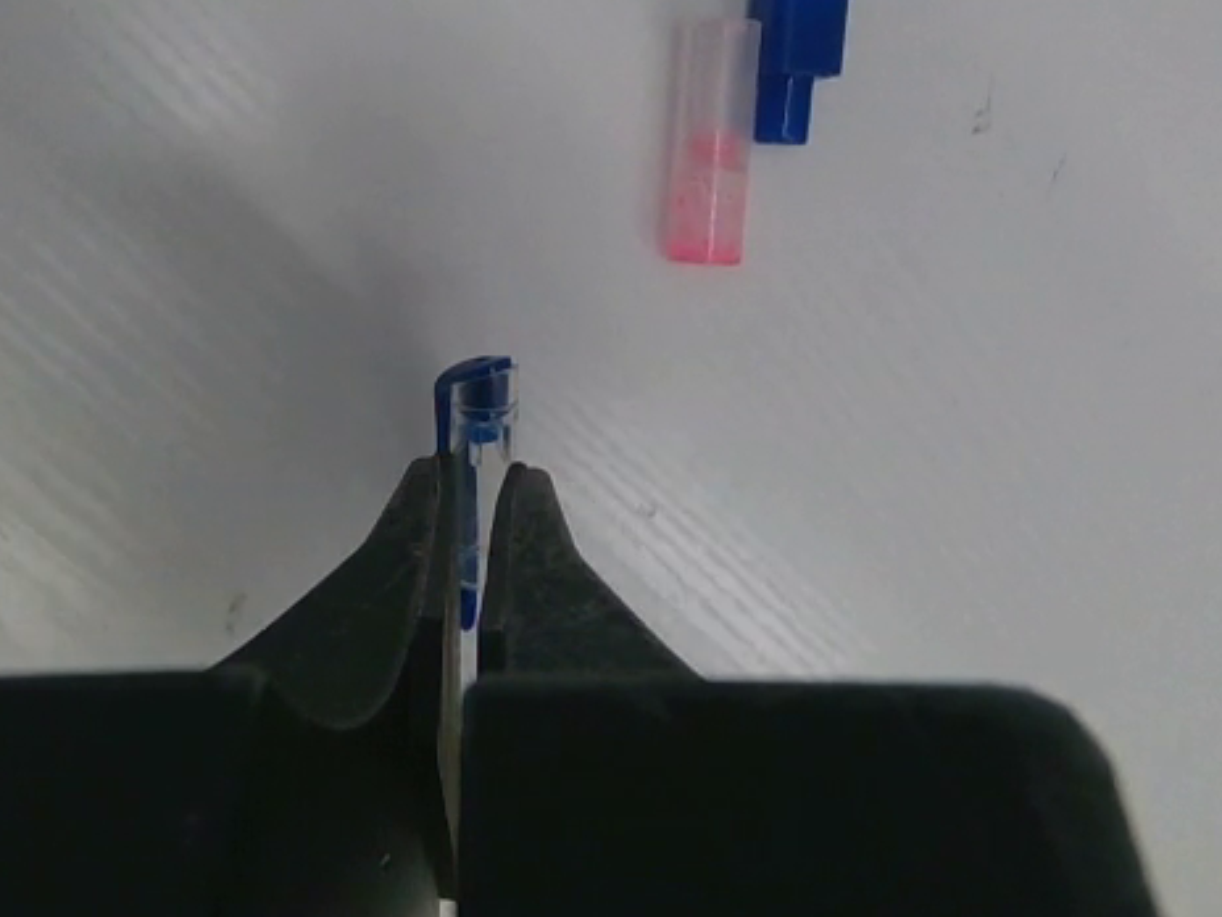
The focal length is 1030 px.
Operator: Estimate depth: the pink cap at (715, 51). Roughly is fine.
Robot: about 17 cm
